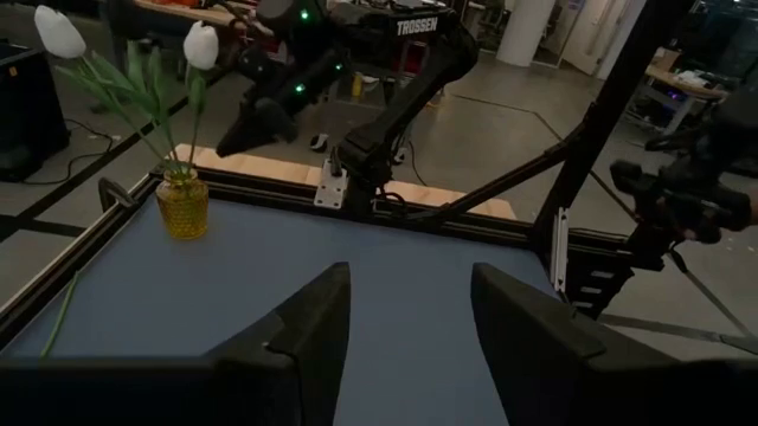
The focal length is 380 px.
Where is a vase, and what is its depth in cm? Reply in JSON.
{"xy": [182, 189], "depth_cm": 55.9}
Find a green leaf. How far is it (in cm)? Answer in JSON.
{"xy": [135, 78], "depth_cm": 47.4}
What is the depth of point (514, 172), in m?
0.677
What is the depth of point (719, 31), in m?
4.211
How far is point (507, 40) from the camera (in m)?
5.422
